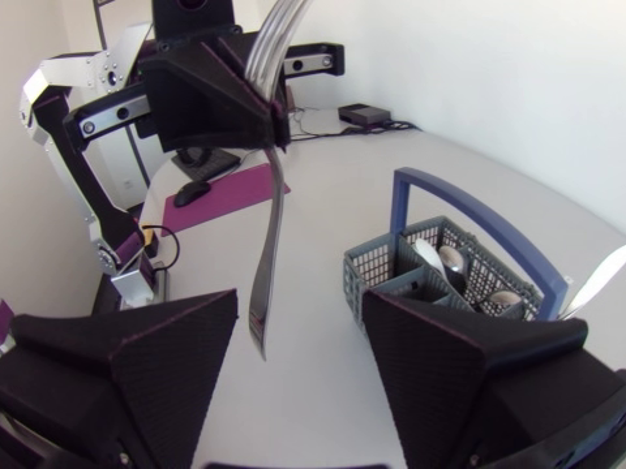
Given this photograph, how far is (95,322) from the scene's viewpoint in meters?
0.052

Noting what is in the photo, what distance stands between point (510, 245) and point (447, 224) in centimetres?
19.2

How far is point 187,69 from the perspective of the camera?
0.094m

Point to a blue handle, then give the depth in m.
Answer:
(483,214), 0.195 m

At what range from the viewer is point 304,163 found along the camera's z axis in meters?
0.896

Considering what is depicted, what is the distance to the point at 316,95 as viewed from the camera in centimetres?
176.4

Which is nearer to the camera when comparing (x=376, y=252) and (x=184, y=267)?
(x=376, y=252)

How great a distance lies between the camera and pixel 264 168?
0.908m

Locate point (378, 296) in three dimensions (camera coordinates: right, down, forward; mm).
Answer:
(23, 22, 101)

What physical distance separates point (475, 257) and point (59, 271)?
6.636 feet

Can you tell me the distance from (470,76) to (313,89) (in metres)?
1.271

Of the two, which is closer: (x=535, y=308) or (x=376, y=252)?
(x=535, y=308)

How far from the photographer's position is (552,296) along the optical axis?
14.2 centimetres

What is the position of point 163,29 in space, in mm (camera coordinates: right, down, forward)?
(-84, -115, 121)

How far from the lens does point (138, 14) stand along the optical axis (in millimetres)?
1801

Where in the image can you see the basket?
(446,266)

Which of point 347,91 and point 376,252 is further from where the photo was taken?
point 347,91

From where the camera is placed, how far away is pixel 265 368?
35.8 cm

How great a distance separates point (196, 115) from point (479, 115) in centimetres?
85.6

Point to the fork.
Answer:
[273, 223]
